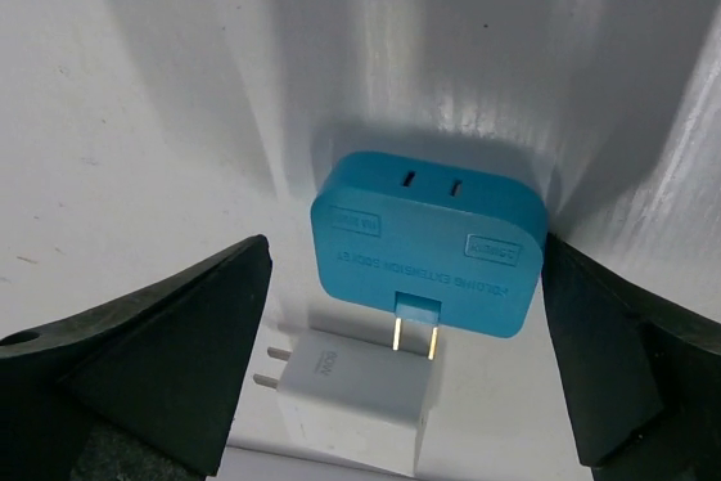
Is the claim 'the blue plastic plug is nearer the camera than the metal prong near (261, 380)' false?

no

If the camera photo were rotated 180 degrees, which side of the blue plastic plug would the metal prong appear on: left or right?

right

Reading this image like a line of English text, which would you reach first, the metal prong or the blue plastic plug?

the metal prong

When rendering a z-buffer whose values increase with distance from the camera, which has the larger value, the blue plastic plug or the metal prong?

the metal prong

